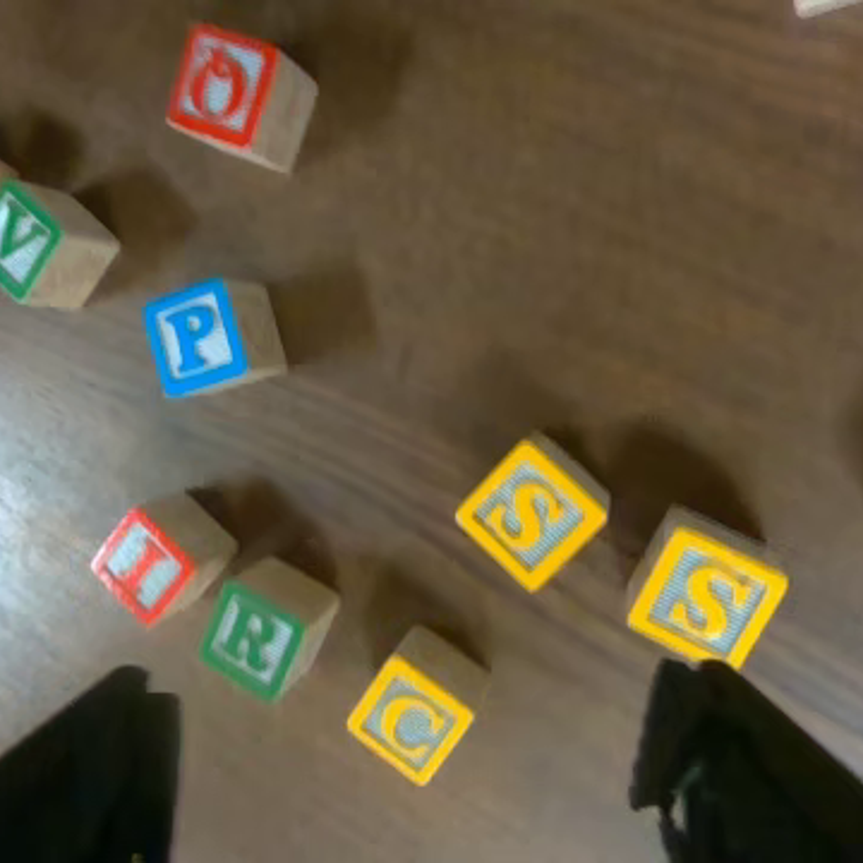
narrower than 5 cm, the yellow cube located at [411, 717]?

yep

Could you estimate how far the red-faced block located at [161, 562] is from the camera?

Its depth is about 25.1 cm.

Depth estimate for the yellow cube located at [411, 717], please.

It's 23.0 cm away.

